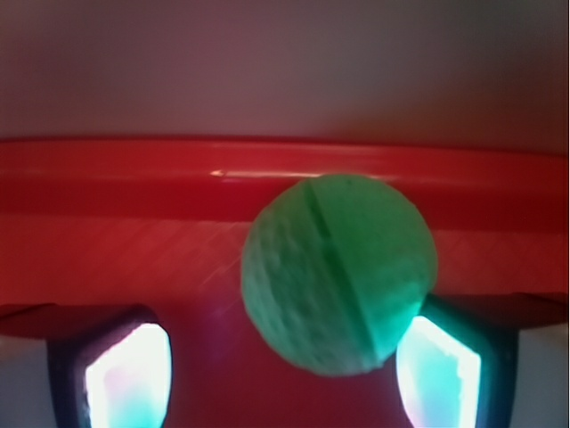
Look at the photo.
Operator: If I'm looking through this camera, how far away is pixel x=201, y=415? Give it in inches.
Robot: Maybe 3.0 inches.
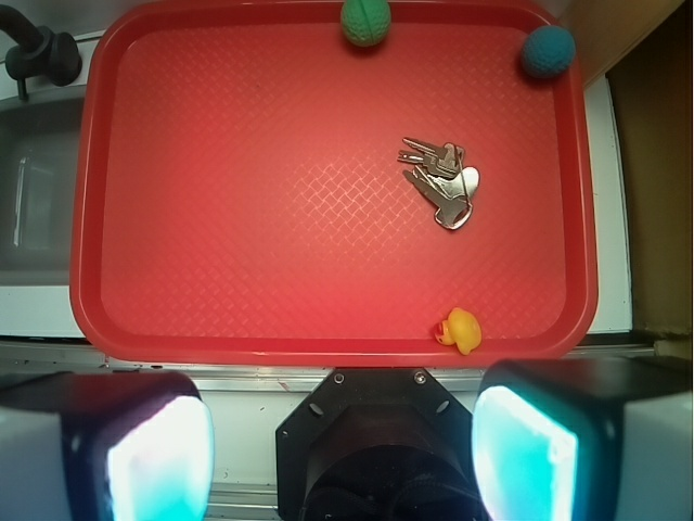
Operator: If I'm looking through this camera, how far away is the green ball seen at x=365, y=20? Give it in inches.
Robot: Maybe 10.3 inches.
